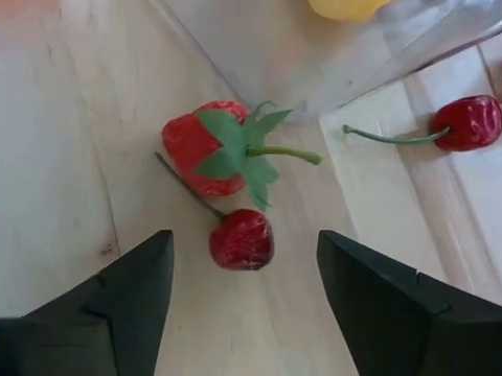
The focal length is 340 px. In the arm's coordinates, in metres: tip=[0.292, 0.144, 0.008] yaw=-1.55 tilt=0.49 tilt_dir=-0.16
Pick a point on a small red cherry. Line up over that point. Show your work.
Small red cherry: at (242, 238)
Spot straight below the gripper: (253, 245)
Error right in the image ≈ -0.004 m
Error up in the image ≈ 0.002 m
Image right, in the arm's axes = (cos(yaw), sin(yaw)) = (cos(-1.55), sin(-1.55)) = (0.021, -1.000)
Image up, in the arm's axes = (-sin(yaw), cos(yaw)) = (1.000, 0.021)
Move = error right * image right + error up * image up = -0.004 * (0.021, -1.000) + 0.002 * (1.000, 0.021) = (0.002, 0.004) m
Goal = tip + move = (0.292, 0.144) + (0.002, 0.004) = (0.294, 0.148) m
Length of the move = sqrt(0.002^2 + 0.004^2) = 0.004 m
Already lined up (within 0.02 m)? 0.004 < 0.02, so yes
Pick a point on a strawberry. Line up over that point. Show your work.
Strawberry: at (208, 146)
Spot straight below the gripper: (253, 245)
Error right in the image ≈ -0.015 m
Error up in the image ≈ 0.030 m
Image right, in the arm's axes = (cos(yaw), sin(yaw)) = (cos(-1.55), sin(-1.55)) = (0.021, -1.000)
Image up, in the arm's axes = (-sin(yaw), cos(yaw)) = (1.000, 0.021)
Move = error right * image right + error up * image up = -0.015 * (0.021, -1.000) + 0.030 * (1.000, 0.021) = (0.030, 0.016) m
Goal = tip + move = (0.292, 0.144) + (0.030, 0.016) = (0.322, 0.160) m
Length of the move = sqrt(0.030^2 + 0.016^2) = 0.034 m
Already lined up (within 0.02 m)? 0.034 >= 0.02, so no
